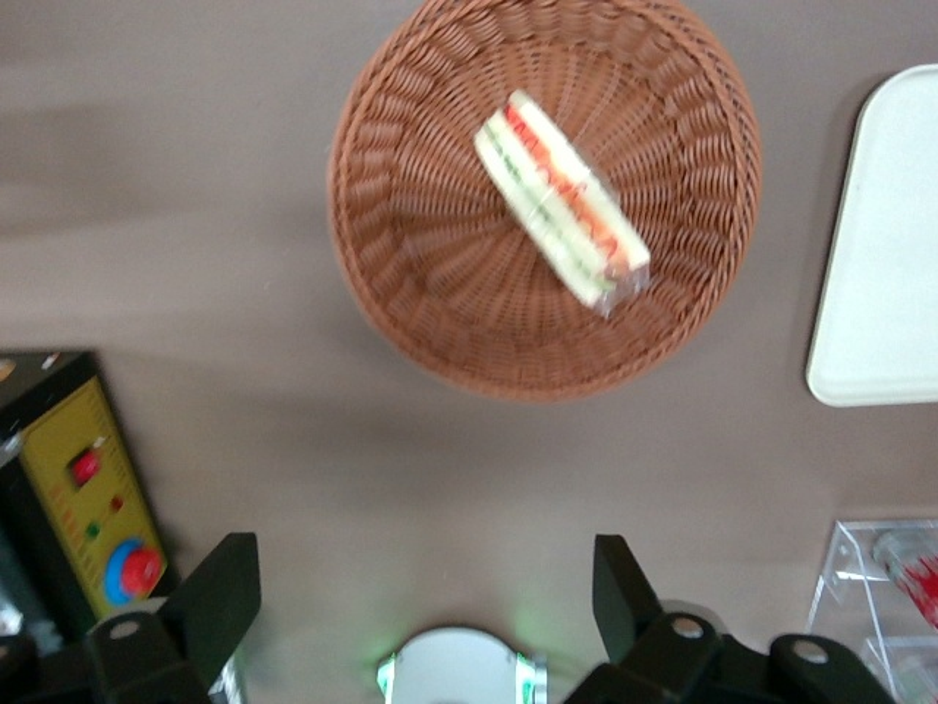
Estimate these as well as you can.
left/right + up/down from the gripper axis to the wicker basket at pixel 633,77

It's 124 mm to the right and 206 mm up in the gripper's frame.

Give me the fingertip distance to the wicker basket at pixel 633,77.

That's about 356 mm.

